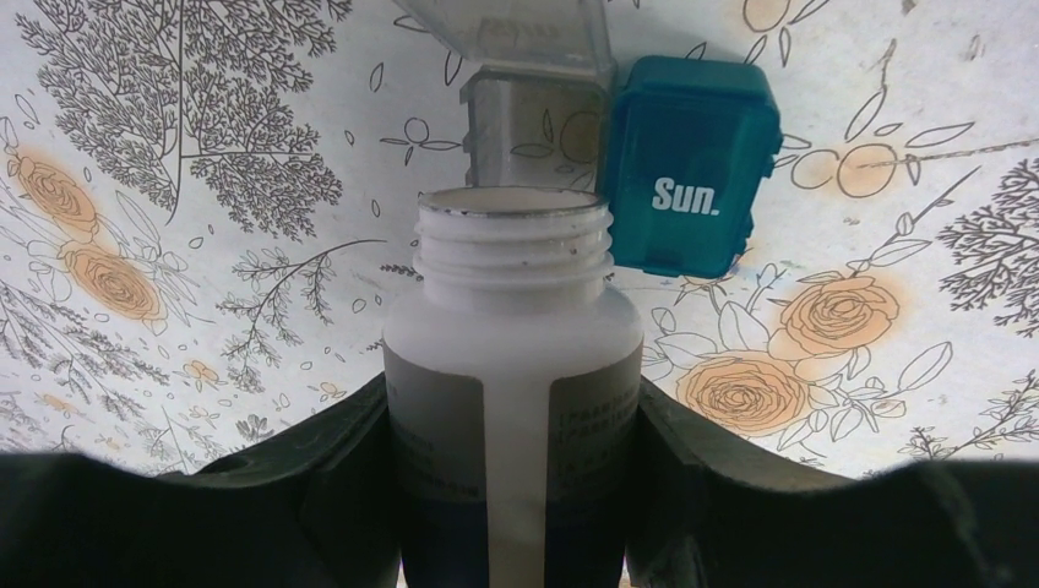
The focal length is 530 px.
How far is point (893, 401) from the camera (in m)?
0.153
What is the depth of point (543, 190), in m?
0.097
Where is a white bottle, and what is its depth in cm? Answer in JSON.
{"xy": [513, 337], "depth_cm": 8.3}
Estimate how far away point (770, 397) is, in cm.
16.4
